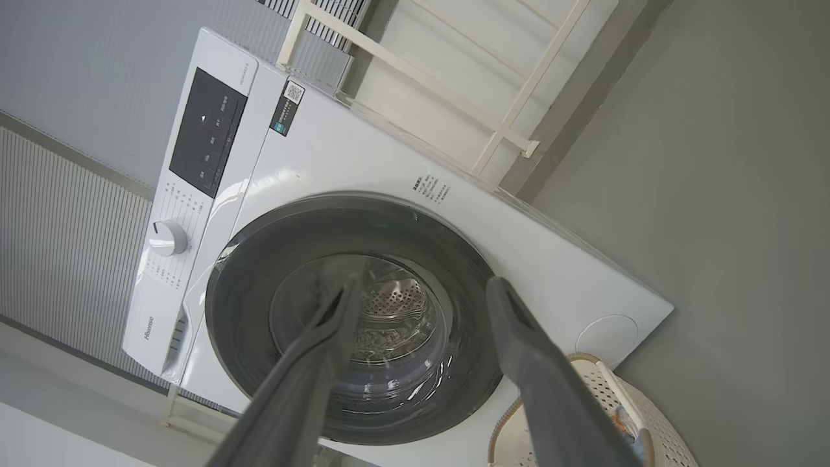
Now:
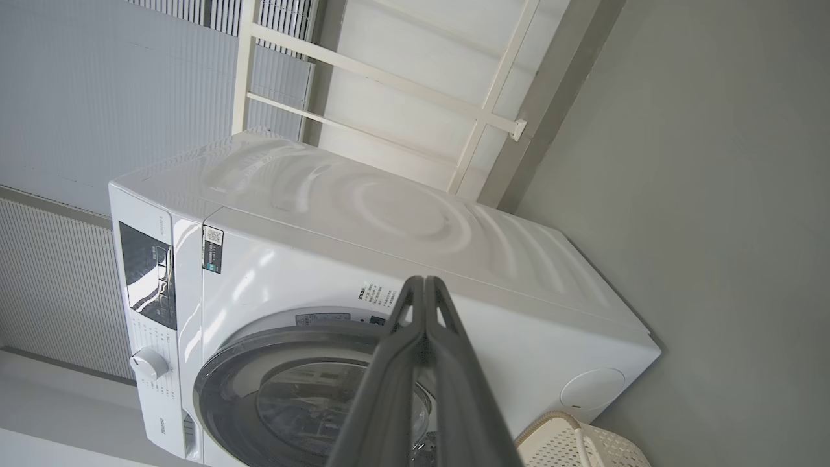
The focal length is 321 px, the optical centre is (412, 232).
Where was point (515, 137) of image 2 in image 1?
[527, 155]
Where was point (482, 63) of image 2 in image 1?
[507, 85]
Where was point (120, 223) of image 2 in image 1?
[198, 70]
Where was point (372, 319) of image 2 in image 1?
[420, 213]
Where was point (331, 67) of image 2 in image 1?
[368, 62]
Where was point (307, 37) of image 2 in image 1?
[354, 29]
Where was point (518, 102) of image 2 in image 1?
[532, 127]
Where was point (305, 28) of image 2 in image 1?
[352, 23]
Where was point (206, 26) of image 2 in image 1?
[261, 3]
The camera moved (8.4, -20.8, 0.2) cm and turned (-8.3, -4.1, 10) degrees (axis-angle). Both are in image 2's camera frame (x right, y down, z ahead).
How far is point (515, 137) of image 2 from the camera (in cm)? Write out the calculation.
Match in image 1: (527, 155)
Lens distortion: small
Corrected for the turn = (527, 155) rotated by (8.3, 4.1, -10) degrees = (540, 78)
Shift in y = 78 - 137 = -59 px
Pixels from centre = 78 - 232 = -154 px
Depth = (focal length * move down - pixels from centre * move ahead) / shift = (321 * (-20.8) - (-154) * 0.2) / (-59) = (-6676.8 - (-30.8)) / (-59) = -6646 / (-59) = 112.6 cm
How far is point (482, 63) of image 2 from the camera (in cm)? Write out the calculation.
Match in image 1: (507, 85)
Lens distortion: small
Corrected for the turn = (507, 85) rotated by (8.3, 4.1, -10) degrees = (507, 2)
Shift in y = 2 - 63 = -61 px
Pixels from centre = 2 - 232 = -230 px
Depth = (focal length * move down - pixels from centre * move ahead) / shift = (321 * (-20.8) - (-230) * 0.2) / (-61) = (-6676.8 - (-46)) / (-61) = -6630.8 / (-61) = 108.7 cm
